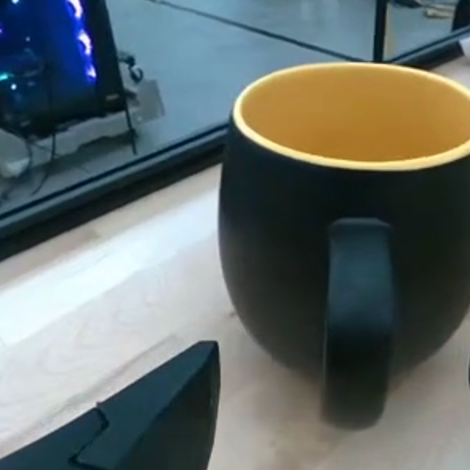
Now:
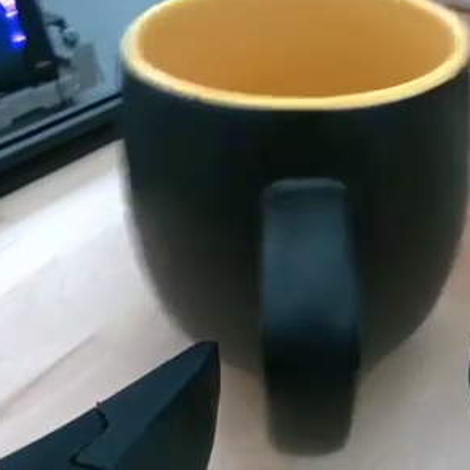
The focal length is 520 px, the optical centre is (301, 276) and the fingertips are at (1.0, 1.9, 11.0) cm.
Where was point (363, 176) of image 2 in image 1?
[405, 222]
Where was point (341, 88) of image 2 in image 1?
[394, 154]
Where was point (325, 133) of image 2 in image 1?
[380, 188]
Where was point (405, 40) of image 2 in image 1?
[444, 118]
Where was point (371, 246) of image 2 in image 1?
[407, 273]
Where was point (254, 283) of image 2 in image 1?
[323, 296]
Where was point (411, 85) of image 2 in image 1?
[446, 154]
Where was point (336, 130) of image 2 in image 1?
[388, 187]
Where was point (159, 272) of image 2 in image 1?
[240, 282]
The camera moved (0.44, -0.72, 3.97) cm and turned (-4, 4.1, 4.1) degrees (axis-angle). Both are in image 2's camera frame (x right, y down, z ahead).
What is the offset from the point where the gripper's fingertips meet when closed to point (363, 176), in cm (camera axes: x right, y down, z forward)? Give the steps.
Same point in image 1: (405, 222)
Lens distortion: small
Without the rotation = (405, 222) rotated by (4, -4.1, -4.1) degrees = (362, 180)
Disparity in y = 180 − 176 = 4 px, too small to triangulate
Depth by eye ≈ 10.9 cm
Right of the camera = (x − centre x) × depth / focal length = (363 − 301) × 10.9 / 520 = 1.3 cm
Down from the camera = (y − centre y) × depth / focal length = (176 − 276) × 10.9 / 520 = -2.1 cm
From the fingertips = (right, down, depth) − fingertips = (1.3, -2.1, 10.9) − (1.0, 1.9, 11.0) = (0.3, -4.0, -0.1) cm
Would the fingertips close on that exact spot? no
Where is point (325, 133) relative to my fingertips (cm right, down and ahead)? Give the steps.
Same point in image 1: (380, 188)
Lens distortion: small
Without the rotation = (380, 188) rotated by (4, -4.1, -4.1) degrees = (335, 147)
Disparity in y = 147 − 133 = 14 px
Pixels from centre = 147 − 276 = -129 px
Depth = (focal length × move down − pixels from centre × move ahead) / disparity = (520 × (-0.72) − (-129) × 3.97) / 14 = (-374.4 − (-512.13)) / 14 = 137.73 / 14 = 9.8 cm
Right of the camera = (x − centre x) × depth / focal length = (325 − 301) × 9.8 / 520 = 0.5 cm
Down from the camera = (y − centre y) × depth / focal length = (133 − 276) × 9.8 / 520 = -2.7 cm
From the fingertips = (right, down, depth) − fingertips = (0.5, -2.7, 9.8) − (1.0, 1.9, 11.0) = (-0.5, -4.6, -1.2) cm
Would the fingertips close on that exact spot? no
